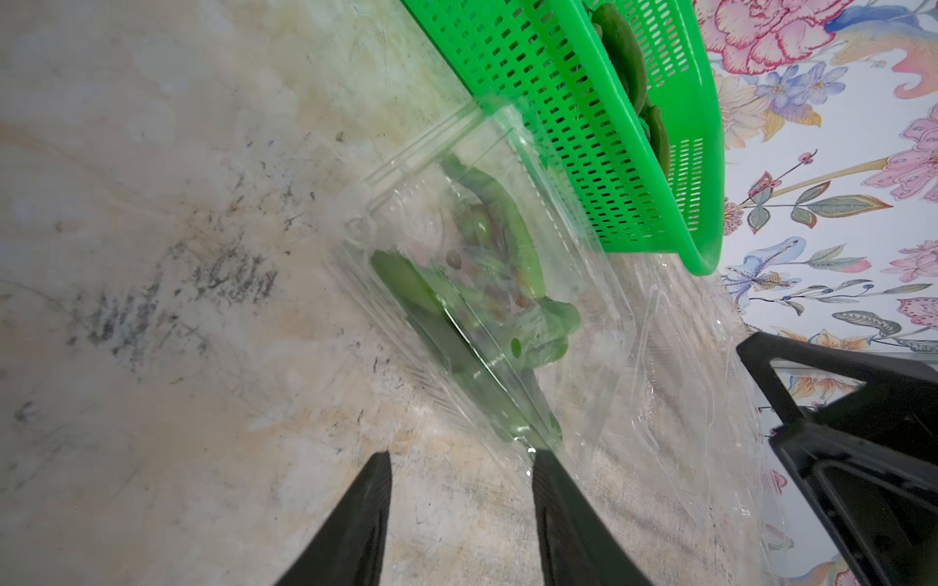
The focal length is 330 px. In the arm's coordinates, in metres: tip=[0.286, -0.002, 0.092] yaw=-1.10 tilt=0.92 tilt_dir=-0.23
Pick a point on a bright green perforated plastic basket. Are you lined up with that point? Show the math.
Bright green perforated plastic basket: pixel (525, 50)
Where the gripper would land if lowered vertically: (350, 424)
Error right in the image ≈ 0.067 m
Error up in the image ≈ 0.194 m
Image right, in the arm's axes = (cos(yaw), sin(yaw)) = (cos(-1.10), sin(-1.10)) = (0.454, -0.891)
Image up, in the arm's axes = (-sin(yaw), cos(yaw)) = (0.891, 0.454)
Move = error right × image right + error up × image up = 0.067 × (0.454, -0.891) + 0.194 × (0.891, 0.454) = (0.203, 0.028) m
New position = tip + move = (0.286, -0.002) + (0.203, 0.028) = (0.489, 0.026) m
Length of the move = √(0.203² + 0.028²) = 0.205 m
Lined up (within 0.02 m)? 0.205 ≥ 0.02, so no
